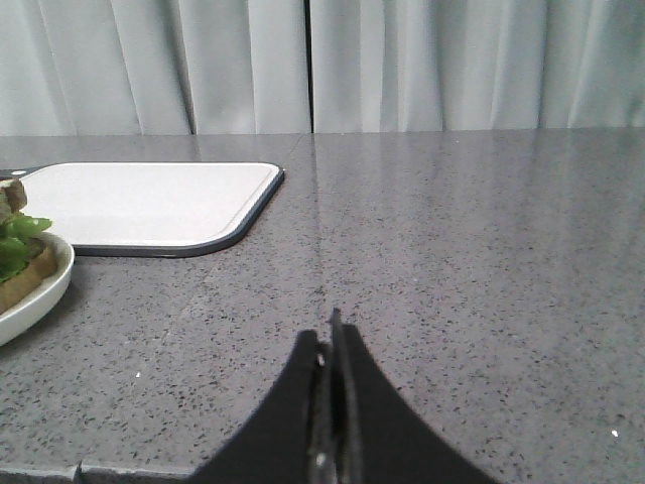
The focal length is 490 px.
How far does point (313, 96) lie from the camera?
0.762 meters

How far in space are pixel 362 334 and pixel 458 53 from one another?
0.560 meters

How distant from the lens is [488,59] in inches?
27.83

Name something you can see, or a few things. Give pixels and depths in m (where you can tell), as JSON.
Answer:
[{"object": "bottom slice", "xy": [31, 274], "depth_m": 0.341}, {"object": "lettuce", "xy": [15, 242]}, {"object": "plate", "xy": [39, 292]}]

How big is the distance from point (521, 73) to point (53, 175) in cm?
63.2

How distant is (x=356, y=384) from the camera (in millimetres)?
86

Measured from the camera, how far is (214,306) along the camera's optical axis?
0.321 meters

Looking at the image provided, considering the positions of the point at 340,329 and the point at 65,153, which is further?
the point at 65,153

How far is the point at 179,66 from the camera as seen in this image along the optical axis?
0.775m

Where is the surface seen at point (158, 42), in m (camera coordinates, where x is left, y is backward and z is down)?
(0.241, -0.750, -0.281)

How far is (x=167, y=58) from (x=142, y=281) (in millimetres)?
516

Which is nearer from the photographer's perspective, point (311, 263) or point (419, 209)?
point (311, 263)

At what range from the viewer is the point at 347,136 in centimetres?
75.2

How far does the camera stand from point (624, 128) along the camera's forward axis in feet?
2.350

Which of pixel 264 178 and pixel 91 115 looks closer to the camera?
pixel 264 178

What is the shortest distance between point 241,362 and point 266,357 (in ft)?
0.045

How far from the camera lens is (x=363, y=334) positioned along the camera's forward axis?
28.5 cm

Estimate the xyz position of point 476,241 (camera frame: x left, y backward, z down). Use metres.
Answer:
(-0.124, -0.393, 0.009)
